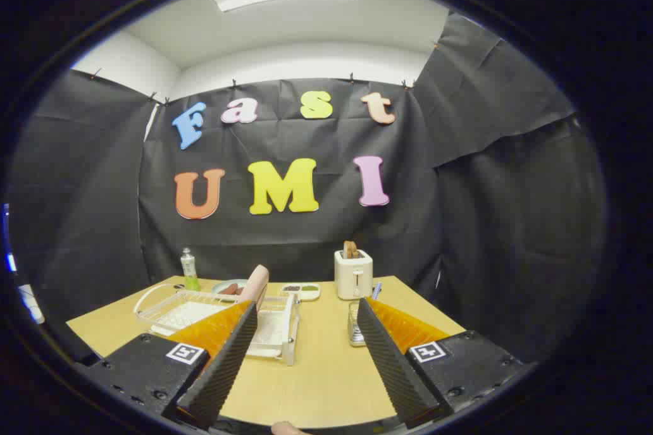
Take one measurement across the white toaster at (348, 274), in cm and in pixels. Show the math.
Real span ≈ 13.0 cm
Endpoints: (334, 275), (372, 274)
Apparent span = sqrt((372 - 334)^2 + (275 - 274)^2) = 38 px
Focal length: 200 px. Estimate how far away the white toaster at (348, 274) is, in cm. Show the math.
Depth = focal length * real span / apparent span = 200 * 13.0 / 38 = 68.4 cm
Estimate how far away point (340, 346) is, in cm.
38.8
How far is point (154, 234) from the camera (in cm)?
96.5
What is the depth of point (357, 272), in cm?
65.4
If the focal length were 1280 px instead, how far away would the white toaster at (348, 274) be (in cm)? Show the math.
Depth = focal length * real span / apparent span = 1280 * 13.0 / 38 = 437.9 cm
